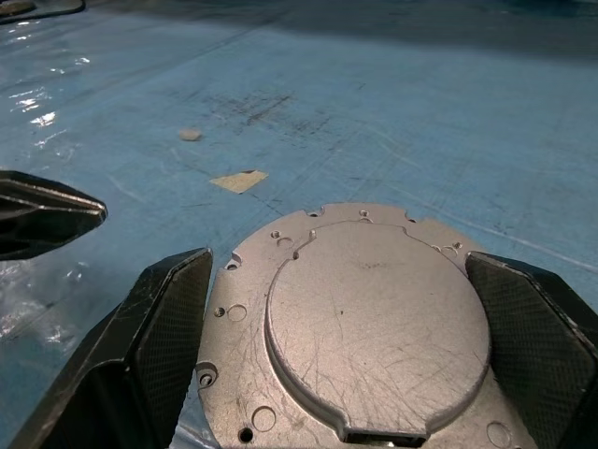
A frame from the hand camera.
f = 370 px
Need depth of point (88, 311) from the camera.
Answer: About 16.7 centimetres
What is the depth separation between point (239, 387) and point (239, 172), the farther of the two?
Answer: About 16.0 centimetres
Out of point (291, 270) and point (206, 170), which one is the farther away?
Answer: Point (206, 170)
